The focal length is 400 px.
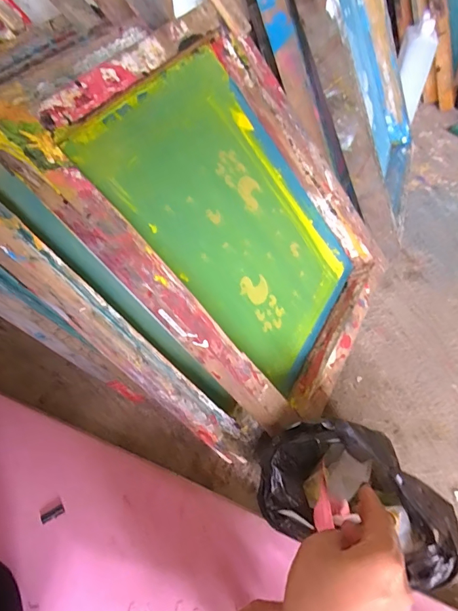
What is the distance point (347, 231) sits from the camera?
2.088ft

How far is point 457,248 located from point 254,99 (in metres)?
0.453

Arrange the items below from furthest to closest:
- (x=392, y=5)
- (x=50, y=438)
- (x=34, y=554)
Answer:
1. (x=392, y=5)
2. (x=50, y=438)
3. (x=34, y=554)

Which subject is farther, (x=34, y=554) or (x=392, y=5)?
(x=392, y=5)

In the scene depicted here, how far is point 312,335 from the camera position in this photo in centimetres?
59.3

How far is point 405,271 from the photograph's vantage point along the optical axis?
70.5cm

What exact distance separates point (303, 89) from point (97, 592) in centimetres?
67.0

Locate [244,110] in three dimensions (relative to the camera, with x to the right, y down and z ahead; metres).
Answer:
(0.022, -0.269, 0.562)

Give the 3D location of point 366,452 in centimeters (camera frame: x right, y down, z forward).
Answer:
(14.2, 15.1, 41.2)

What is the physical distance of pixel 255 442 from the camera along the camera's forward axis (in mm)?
504

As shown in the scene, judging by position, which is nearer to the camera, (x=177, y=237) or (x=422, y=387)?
(x=177, y=237)

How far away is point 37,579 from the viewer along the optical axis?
0.430 m

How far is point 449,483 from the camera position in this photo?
0.494 m

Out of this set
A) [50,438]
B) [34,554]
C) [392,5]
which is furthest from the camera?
[392,5]

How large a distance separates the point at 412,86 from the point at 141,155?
73.2 cm

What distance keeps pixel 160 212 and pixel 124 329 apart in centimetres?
13.8

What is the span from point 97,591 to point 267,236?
0.463 m

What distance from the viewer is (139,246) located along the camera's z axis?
392 millimetres

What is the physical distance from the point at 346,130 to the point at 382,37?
0.970ft

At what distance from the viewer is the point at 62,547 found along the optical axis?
0.450 m

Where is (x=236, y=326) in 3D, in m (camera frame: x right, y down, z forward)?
(0.010, 0.028, 0.518)

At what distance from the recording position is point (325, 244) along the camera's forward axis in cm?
64.1
